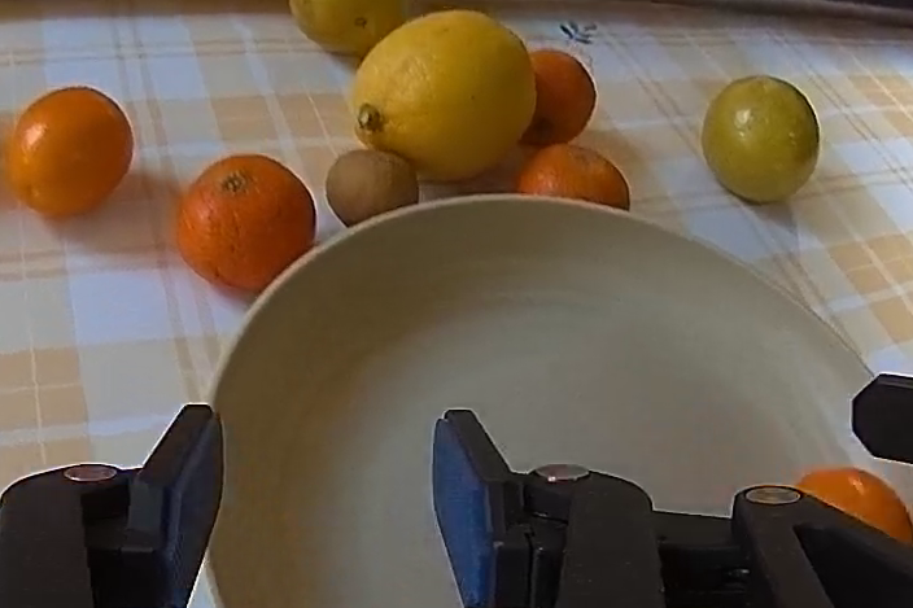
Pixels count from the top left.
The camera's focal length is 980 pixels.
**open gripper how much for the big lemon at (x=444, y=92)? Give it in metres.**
Around 0.055 metres.

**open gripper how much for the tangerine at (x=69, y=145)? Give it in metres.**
Around 0.036 metres.

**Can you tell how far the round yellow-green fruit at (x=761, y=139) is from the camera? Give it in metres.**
Around 0.328 metres.

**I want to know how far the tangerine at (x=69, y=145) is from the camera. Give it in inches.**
Around 10.7 inches.

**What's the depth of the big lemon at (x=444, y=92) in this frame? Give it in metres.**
Around 0.293 metres.

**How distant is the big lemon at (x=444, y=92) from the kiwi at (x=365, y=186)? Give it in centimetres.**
Around 3.7 centimetres.

